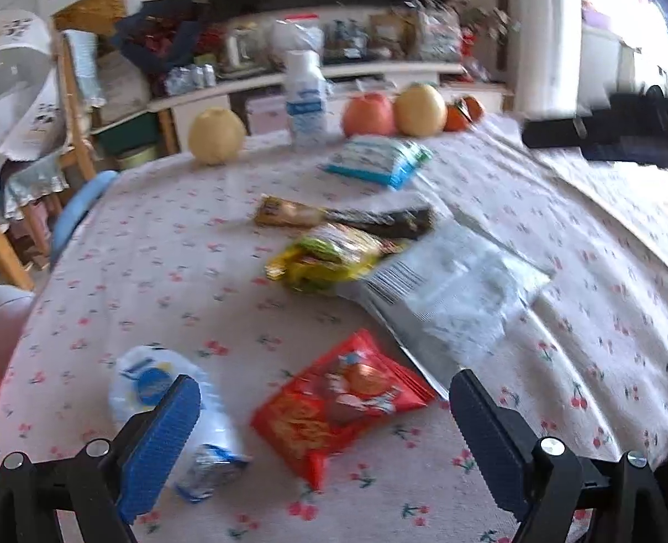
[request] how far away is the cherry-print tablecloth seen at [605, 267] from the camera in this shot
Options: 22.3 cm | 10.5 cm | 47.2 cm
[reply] 22.3 cm
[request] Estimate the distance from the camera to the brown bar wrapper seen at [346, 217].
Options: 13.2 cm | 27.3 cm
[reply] 27.3 cm
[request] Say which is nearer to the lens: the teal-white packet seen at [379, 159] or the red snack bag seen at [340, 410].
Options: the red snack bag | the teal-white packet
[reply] the red snack bag
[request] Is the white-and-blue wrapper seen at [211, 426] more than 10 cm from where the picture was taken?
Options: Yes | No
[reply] Yes
